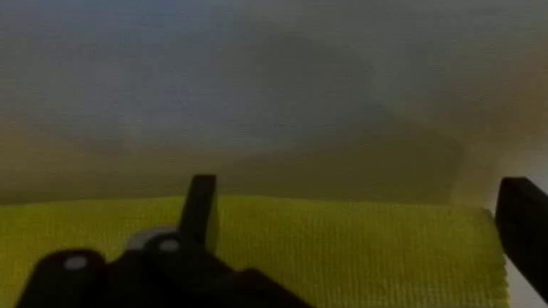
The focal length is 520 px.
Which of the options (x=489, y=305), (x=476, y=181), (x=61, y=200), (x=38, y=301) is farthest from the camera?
(x=61, y=200)

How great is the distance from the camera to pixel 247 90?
16.8 cm

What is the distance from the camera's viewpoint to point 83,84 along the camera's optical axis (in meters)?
0.174

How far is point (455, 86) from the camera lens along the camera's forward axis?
15.9cm

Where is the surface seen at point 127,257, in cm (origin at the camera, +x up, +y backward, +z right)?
(-2.3, -11.9, -3.3)

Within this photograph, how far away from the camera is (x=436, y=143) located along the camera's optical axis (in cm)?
16.9

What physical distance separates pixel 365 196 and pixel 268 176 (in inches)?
1.33

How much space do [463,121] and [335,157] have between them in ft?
0.136

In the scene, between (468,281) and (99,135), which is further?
(99,135)

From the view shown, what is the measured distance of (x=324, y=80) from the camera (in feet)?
0.537

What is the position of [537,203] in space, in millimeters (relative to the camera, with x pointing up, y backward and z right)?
(-13, -141, 69)

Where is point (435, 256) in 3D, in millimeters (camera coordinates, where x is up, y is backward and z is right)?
(-29, -152, 45)

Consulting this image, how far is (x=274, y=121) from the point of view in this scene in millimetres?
172

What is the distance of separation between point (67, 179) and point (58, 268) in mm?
93

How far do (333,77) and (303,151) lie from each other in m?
0.028

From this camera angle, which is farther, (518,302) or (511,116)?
(518,302)

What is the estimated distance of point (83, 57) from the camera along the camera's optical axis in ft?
0.555

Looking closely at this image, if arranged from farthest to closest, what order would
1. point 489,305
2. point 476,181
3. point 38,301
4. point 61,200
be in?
point 61,200, point 476,181, point 489,305, point 38,301

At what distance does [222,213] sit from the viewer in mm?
165

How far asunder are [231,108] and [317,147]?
0.031 meters

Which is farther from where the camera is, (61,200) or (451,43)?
(61,200)

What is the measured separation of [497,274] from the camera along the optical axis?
0.492 ft

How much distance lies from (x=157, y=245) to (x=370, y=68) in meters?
0.085
